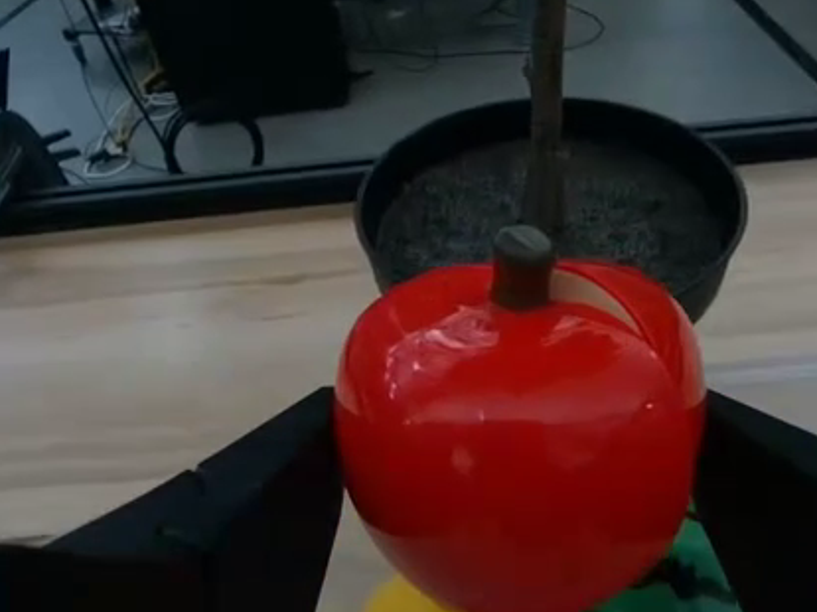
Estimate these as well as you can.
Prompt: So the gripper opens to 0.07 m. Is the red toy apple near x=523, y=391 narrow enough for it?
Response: yes

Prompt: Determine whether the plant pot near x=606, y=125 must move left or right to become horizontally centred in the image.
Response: left

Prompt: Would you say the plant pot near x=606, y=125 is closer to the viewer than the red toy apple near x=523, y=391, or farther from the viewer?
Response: farther

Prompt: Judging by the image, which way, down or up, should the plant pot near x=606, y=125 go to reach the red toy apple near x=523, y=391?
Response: down

